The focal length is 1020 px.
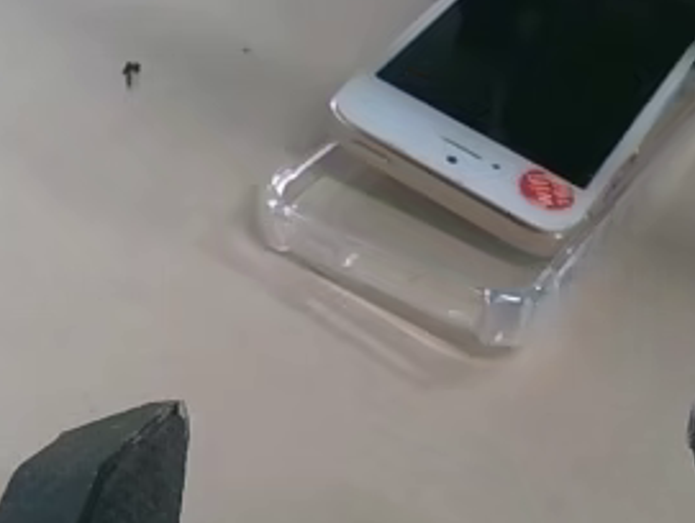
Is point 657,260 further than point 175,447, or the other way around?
point 657,260

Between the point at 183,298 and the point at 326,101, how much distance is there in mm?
64

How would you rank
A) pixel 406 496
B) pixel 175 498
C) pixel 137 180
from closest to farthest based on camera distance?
1. pixel 175 498
2. pixel 406 496
3. pixel 137 180

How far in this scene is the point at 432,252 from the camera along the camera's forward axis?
19.3 cm

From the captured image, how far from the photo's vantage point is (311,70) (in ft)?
0.75

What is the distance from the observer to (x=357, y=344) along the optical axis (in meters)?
0.17

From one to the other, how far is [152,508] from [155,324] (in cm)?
8.7

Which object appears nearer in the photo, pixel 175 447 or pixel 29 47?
pixel 175 447

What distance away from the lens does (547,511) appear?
0.15 m

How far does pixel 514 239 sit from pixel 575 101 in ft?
0.13

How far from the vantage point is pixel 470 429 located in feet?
0.53

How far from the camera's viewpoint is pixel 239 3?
0.800 ft

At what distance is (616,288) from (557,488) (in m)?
0.05

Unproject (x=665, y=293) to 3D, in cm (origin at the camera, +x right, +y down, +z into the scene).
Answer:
(6.0, 0.6, 19.2)

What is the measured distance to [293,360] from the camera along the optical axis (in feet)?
0.55

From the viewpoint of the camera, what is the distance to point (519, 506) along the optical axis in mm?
151

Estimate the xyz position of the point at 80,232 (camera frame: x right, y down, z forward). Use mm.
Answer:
(-48, -5, 184)

